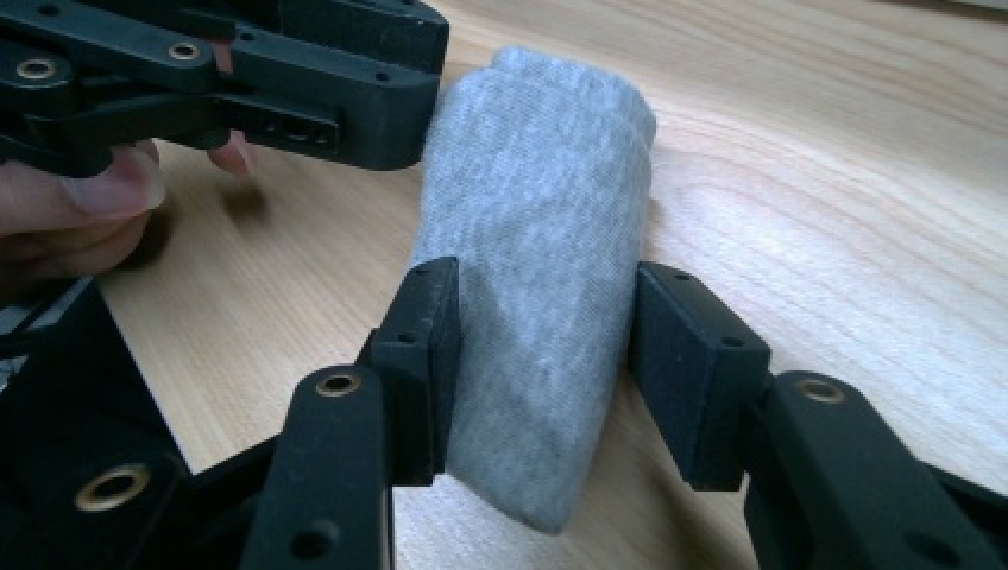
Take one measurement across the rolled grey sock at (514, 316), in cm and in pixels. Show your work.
True span ≈ 7.7 cm
Opposite edges: (484, 498), (557, 60)
Span in the image = √((557 − 484)² + (498 − 60)²) = 444 px
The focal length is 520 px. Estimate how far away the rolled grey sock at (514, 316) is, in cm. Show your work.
Depth = focal length × true span / span in the image = 520 × 7.7 / 444 = 9.0 cm
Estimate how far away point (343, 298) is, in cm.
14.8
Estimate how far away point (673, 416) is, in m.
0.077
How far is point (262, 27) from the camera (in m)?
0.129
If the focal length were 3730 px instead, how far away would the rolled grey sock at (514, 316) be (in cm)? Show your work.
Depth = focal length × true span / span in the image = 3730 × 7.7 / 444 = 64.7 cm
